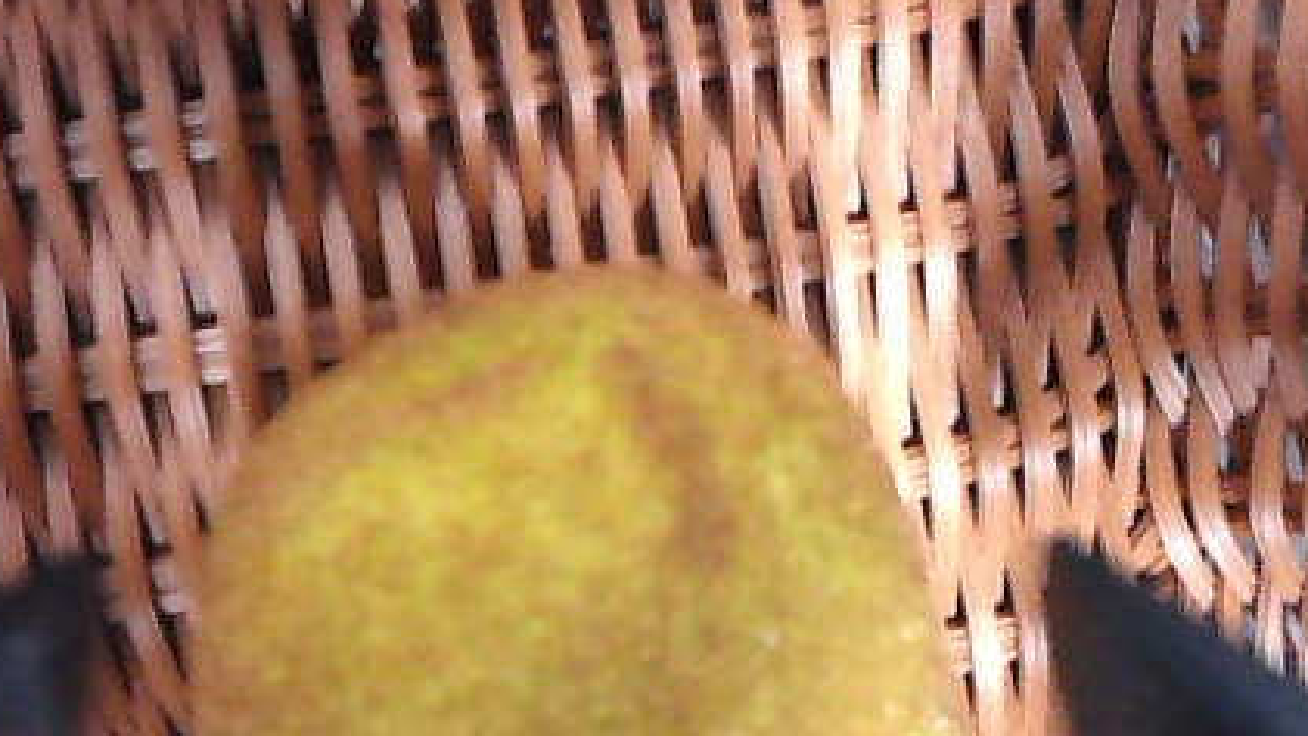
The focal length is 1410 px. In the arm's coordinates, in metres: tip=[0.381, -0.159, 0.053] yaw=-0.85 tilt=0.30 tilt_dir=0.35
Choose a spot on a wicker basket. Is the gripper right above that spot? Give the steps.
Wicker basket: at (955, 116)
Spot straight below the gripper: (584, 580)
Offset right in the image ≈ 0.039 m
Offset up in the image ≈ 0.039 m
Image right, in the arm's axes = (cos(yaw), sin(yaw)) = (cos(-0.85), sin(-0.85)) = (0.660, -0.751)
Image up, in the arm's axes = (-sin(yaw), cos(yaw)) = (0.751, 0.660)
Move = offset right × image right + offset up × image up = 0.039 × (0.660, -0.751) + 0.039 × (0.751, 0.660) = (0.055, -0.004) m
Target = tip + move = (0.381, -0.159) + (0.055, -0.004) = (0.436, -0.163) m
Length of the move = √(0.055² + (-0.004)²) = 0.055 m
Lined up (within 0.02 m)? 0.055 ≥ 0.02, so no
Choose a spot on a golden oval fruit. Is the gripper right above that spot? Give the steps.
Golden oval fruit: at (582, 647)
Spot straight below the gripper: (584, 580)
Offset right in the image ≈ -0.004 m
Offset up in the image ≈ 0.005 m (measured in the arm's xy plane; from this camera angle, the point appears below the landing spot)
Image right, in the arm's axes = (cos(yaw), sin(yaw)) = (cos(-0.85), sin(-0.85)) = (0.660, -0.751)
Image up, in the arm's axes = (-sin(yaw), cos(yaw)) = (0.751, 0.660)
Move = offset right × image right + offset up × image up = -0.004 × (0.660, -0.751) + 0.005 × (0.751, 0.660) = (0.001, 0.006) m
Target = tip + move = (0.381, -0.159) + (0.001, 0.006) = (0.382, -0.153) m
Length of the move = √(0.001² + 0.006²) = 0.006 m
Lined up (within 0.02 m)? 0.006 < 0.02, so yes
